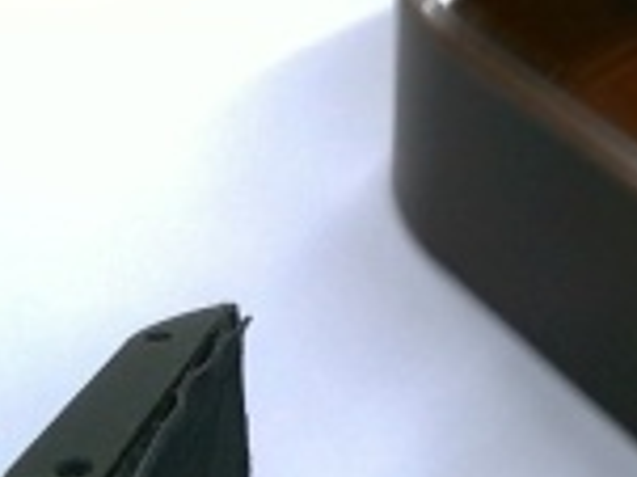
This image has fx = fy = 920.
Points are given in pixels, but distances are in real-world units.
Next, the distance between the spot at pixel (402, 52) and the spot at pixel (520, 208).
~0.042 meters
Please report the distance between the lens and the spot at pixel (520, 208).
~0.181 meters
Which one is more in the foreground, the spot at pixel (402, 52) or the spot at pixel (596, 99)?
the spot at pixel (402, 52)
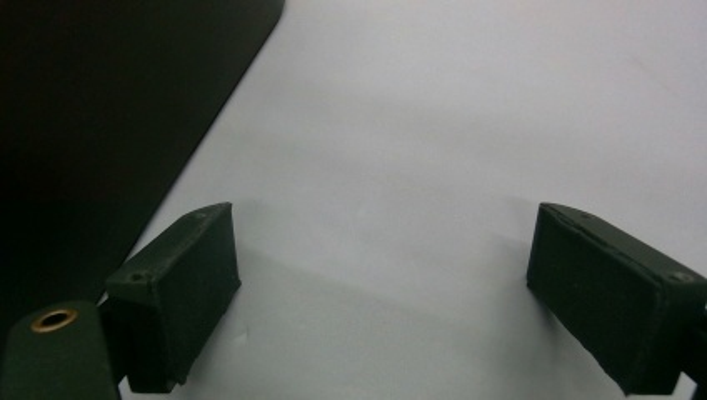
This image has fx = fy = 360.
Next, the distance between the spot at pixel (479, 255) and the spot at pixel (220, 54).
~0.136 meters
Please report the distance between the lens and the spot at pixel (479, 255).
~0.132 meters
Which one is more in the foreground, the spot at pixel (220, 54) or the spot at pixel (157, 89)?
the spot at pixel (157, 89)
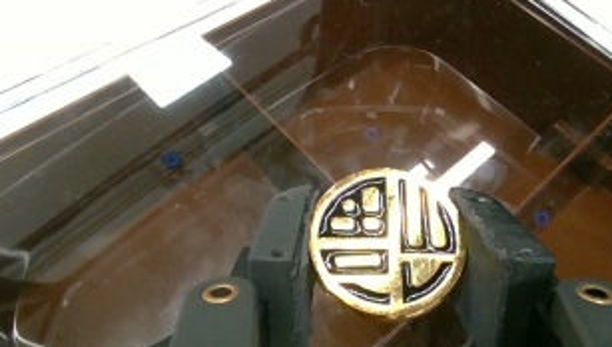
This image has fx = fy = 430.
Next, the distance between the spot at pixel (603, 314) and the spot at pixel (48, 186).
~0.182 meters
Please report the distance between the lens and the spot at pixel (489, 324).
~0.076 meters
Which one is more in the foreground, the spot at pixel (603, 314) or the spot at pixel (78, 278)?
the spot at pixel (603, 314)
